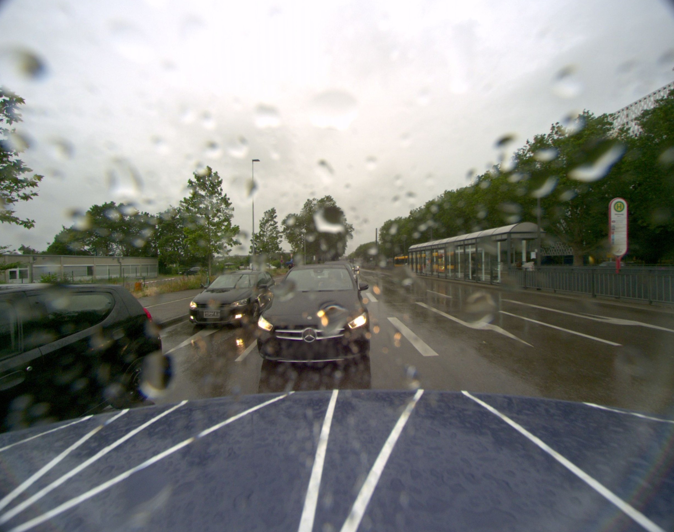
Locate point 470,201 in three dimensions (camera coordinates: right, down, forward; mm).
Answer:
(22409, -10855, 42310)

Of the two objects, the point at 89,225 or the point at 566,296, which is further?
the point at 89,225

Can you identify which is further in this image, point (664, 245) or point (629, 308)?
point (664, 245)

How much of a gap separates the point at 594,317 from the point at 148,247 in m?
69.7

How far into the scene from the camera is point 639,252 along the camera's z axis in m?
38.3

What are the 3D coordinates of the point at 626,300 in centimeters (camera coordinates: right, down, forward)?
(831, 98, 725)

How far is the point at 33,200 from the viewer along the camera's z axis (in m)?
8.01

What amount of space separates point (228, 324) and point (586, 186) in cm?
3823

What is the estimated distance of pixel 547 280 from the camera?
9967 millimetres

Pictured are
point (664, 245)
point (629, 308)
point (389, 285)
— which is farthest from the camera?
point (664, 245)

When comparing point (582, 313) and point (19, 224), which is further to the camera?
point (19, 224)

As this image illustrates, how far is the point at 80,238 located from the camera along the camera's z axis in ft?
177

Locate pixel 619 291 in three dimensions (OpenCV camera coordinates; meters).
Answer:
(8.28, 0.75, 7.41)

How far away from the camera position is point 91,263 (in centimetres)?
4013

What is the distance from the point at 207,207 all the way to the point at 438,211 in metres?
54.5

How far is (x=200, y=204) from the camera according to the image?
1812 cm

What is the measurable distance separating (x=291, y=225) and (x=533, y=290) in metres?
58.4

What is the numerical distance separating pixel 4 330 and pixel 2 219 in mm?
9782

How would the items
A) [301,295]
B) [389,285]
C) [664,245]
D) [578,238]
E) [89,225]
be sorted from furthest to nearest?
[89,225] > [664,245] > [578,238] > [389,285] > [301,295]

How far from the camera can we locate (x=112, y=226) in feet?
195

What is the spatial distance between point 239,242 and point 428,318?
16.8 m

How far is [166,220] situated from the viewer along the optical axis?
54.4 metres

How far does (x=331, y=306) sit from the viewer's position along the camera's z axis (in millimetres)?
4297
